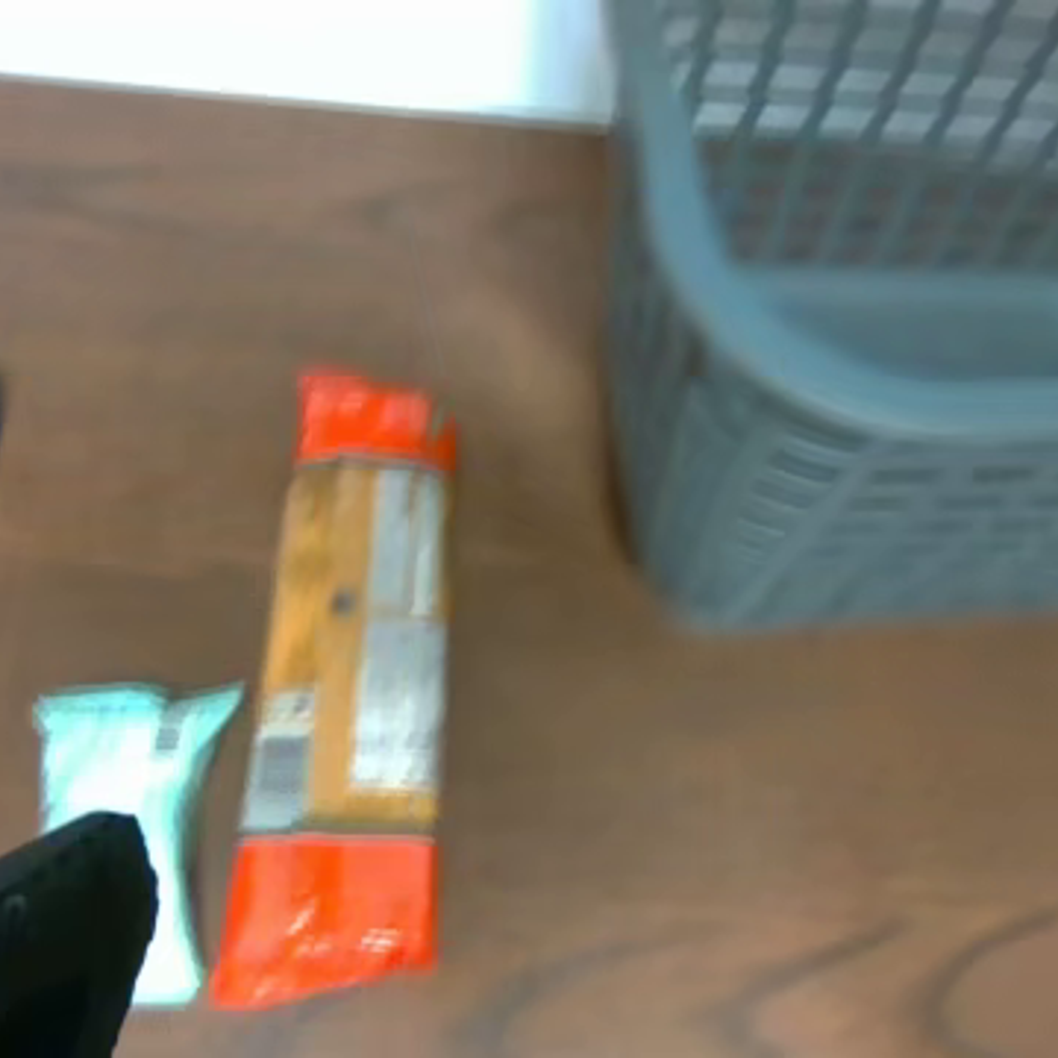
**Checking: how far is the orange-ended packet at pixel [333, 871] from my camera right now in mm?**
Around 398 millimeters.

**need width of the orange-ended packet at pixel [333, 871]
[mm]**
81 millimeters, roughly.

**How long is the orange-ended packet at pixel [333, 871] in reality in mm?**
My estimate is 281 millimeters.

